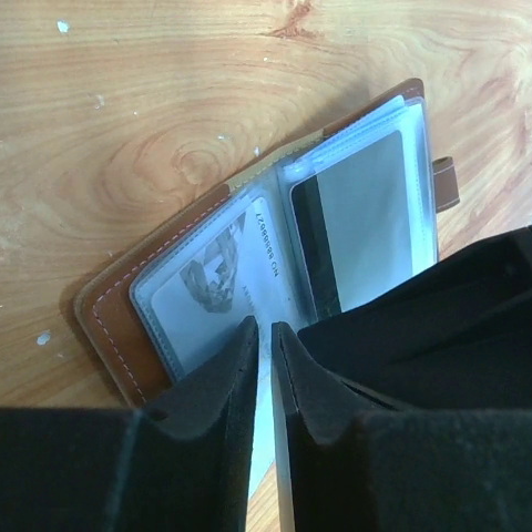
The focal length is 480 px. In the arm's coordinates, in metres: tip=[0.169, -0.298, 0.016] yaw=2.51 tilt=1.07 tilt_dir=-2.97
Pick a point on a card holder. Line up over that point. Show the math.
Card holder: at (115, 326)
Spot straight below the gripper: (261, 330)
Error right in the picture: about -0.047 m
Error up in the picture: about 0.012 m
Picture right, in the arm's axes = (cos(yaw), sin(yaw)) = (cos(2.51), sin(2.51)) = (-0.807, 0.590)
Picture up, in the arm's axes = (-sin(yaw), cos(yaw)) = (-0.590, -0.807)
Move = error right * picture right + error up * picture up = -0.047 * (-0.807, 0.590) + 0.012 * (-0.590, -0.807) = (0.031, -0.037) m
Goal = tip + move = (0.169, -0.298) + (0.031, -0.037) = (0.200, -0.335) m
Length of the move = sqrt(0.031^2 + (-0.037)^2) = 0.048 m
Lined up before moving (within 0.02 m)? 0.048 >= 0.02, so no
